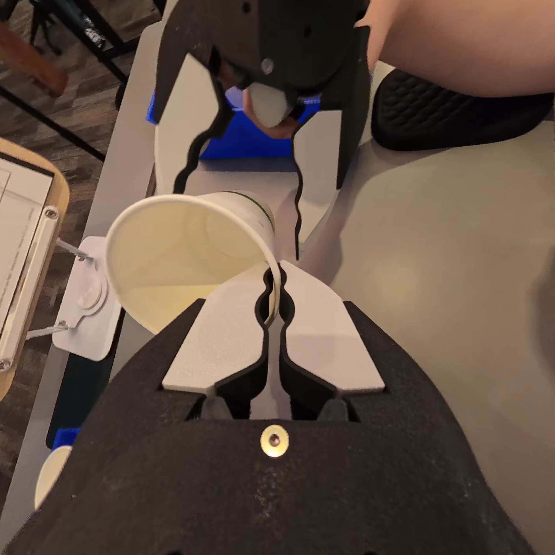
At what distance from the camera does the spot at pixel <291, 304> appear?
9.5 cm
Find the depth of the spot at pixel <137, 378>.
6.5 cm
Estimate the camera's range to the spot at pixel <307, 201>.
14.7 cm
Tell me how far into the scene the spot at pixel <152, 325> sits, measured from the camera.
13.3 cm
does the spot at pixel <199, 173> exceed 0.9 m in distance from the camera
no
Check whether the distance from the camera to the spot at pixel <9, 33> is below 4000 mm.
yes
